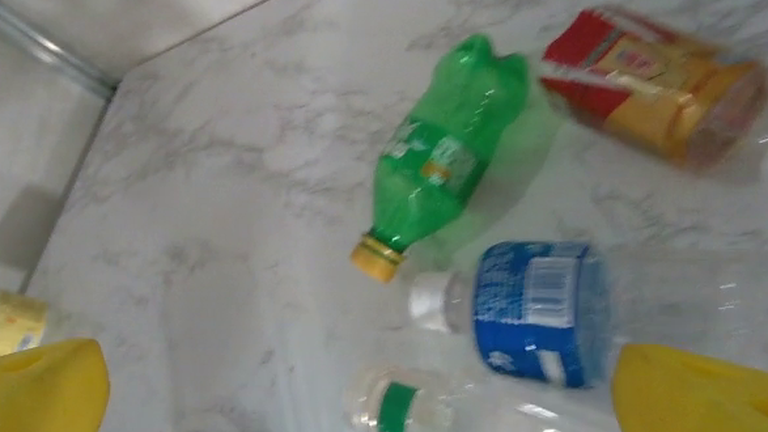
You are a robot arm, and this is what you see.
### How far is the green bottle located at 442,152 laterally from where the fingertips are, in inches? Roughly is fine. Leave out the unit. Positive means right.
+2

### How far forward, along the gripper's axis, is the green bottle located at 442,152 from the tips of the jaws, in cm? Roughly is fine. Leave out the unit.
20

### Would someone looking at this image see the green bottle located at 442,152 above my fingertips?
yes

